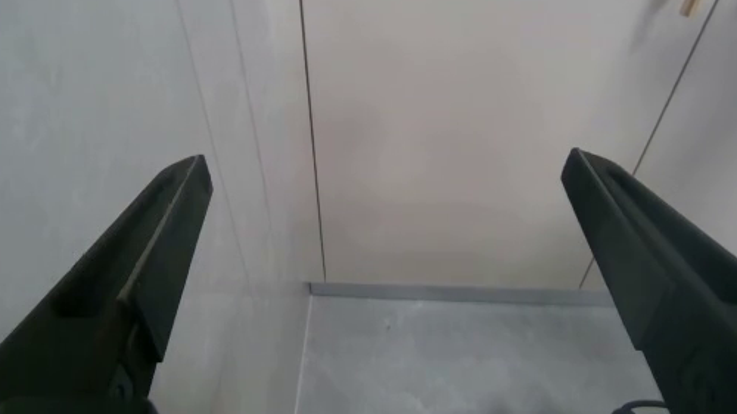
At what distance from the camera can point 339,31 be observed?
47.9 cm

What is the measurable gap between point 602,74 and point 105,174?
0.48 m

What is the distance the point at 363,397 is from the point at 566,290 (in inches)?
14.84

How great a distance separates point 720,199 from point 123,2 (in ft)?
2.40

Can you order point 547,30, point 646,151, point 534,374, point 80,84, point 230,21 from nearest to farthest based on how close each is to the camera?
1. point 80,84
2. point 230,21
3. point 547,30
4. point 646,151
5. point 534,374

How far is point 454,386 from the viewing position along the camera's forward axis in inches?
29.66

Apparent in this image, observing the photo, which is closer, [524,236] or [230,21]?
[230,21]

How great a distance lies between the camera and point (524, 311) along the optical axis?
0.85m

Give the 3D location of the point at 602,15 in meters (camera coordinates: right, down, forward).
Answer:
(0.223, -0.184, 0.459)

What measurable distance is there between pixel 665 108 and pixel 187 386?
0.55m

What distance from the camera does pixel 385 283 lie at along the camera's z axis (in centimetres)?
76.7

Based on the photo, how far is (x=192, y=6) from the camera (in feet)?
0.91

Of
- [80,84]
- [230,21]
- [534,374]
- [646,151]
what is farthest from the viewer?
[534,374]

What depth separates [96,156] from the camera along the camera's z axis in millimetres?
192

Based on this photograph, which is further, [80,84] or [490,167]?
[490,167]

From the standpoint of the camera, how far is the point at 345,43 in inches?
19.13

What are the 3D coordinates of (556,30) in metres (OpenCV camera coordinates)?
(0.183, -0.173, 0.469)

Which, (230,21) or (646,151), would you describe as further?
(646,151)

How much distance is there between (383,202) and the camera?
0.64m

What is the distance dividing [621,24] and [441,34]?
0.570ft

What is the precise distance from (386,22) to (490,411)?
22.60 inches

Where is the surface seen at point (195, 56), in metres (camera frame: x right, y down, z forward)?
(-0.105, -0.091, 0.286)

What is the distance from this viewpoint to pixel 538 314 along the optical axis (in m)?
0.85
